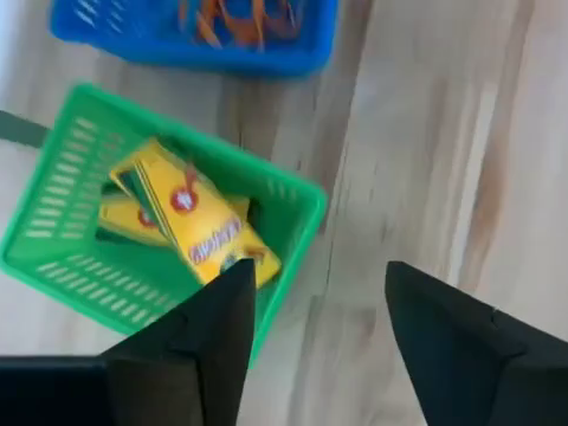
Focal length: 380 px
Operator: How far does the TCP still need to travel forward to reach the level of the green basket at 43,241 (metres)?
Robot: 0.113 metres
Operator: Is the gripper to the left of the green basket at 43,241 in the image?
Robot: No
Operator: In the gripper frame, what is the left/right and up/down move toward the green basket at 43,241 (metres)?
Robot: Left 0.156 metres / down 0.037 metres
